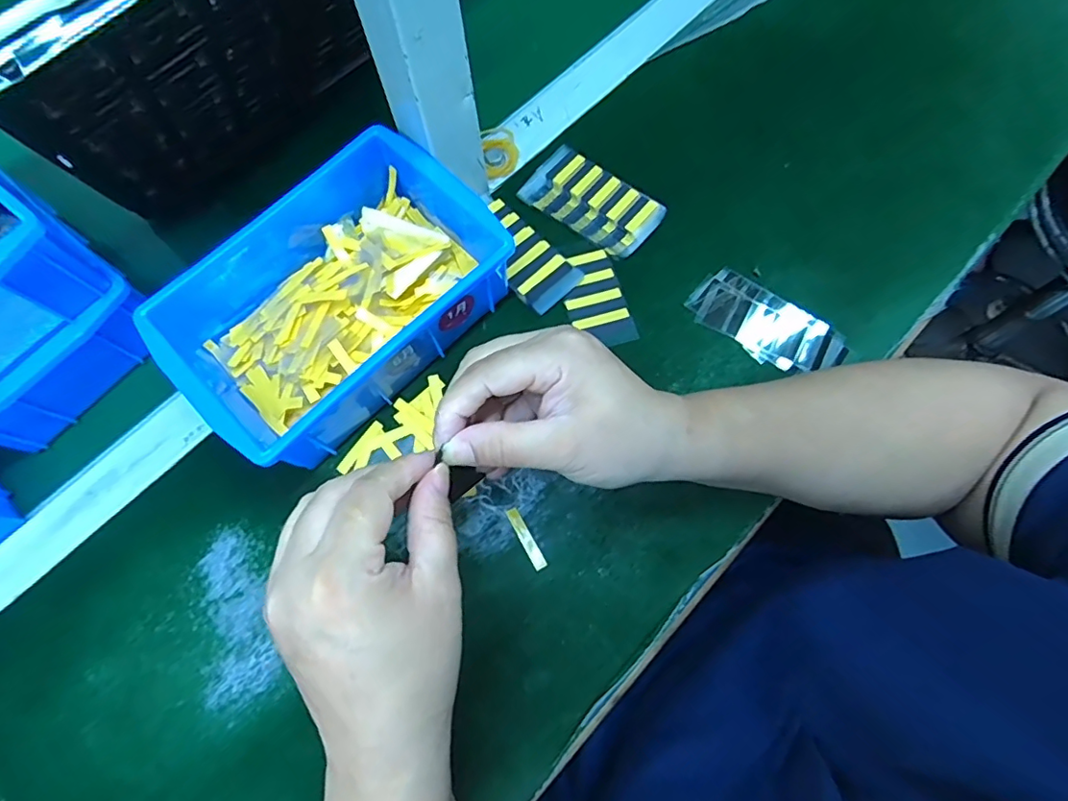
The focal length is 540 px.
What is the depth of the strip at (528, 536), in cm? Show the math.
Edge pixels: (509, 509), (542, 569)
True size ≈ 4.2 cm
Size in the image = √((542 − 509)² + (569 − 509)²) = 68 px
Depth = focal length × true size / size in the image = 540 × 4.2 / 68 = 33.4 cm
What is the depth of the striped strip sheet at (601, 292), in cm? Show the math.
Edge pixels: (576, 253), (611, 346)
True size ≈ 7.0 cm
Size in the image = √((611 − 576)² + (346 − 253)²) = 99 px
Depth = focal length × true size / size in the image = 540 × 7.0 / 99 = 38.2 cm
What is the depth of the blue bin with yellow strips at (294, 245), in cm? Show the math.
Edge pixels: (195, 410), (474, 190)
True size ≈ 23.2 cm
Size in the image = √((474 − 195)² + (410 − 190)²) = 355 px
Depth = focal length × true size / size in the image = 540 × 23.2 / 355 = 35.3 cm
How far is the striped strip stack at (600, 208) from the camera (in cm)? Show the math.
Edge pixels: (538, 168), (649, 236)
True size ≈ 9.7 cm
Size in the image = √((649 − 538)² + (236 − 168)²) = 130 px
Depth = focal length × true size / size in the image = 540 × 9.7 / 130 = 40.3 cm
